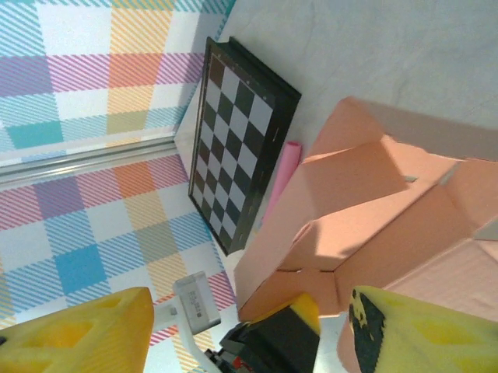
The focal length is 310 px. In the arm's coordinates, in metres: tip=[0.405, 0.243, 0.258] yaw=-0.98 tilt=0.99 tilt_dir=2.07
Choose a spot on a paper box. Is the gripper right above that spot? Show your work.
Paper box: at (393, 184)
Spot straight below the gripper: (481, 190)
Error right in the image ≈ -0.016 m
Error up in the image ≈ 0.012 m
Image right, in the arm's axes = (cos(yaw), sin(yaw)) = (cos(-0.98), sin(-0.98)) = (0.557, -0.830)
Image up, in the arm's axes = (-sin(yaw), cos(yaw)) = (0.830, 0.557)
Move = error right * image right + error up * image up = -0.016 * (0.557, -0.830) + 0.012 * (0.830, 0.557) = (0.001, 0.020) m
Goal = tip + move = (0.405, 0.243) + (0.001, 0.020) = (0.406, 0.263) m
Length of the move = sqrt(0.001^2 + 0.020^2) = 0.02002 m
Lined up (within 0.02 m)? 0.02002 >= 0.02, so no
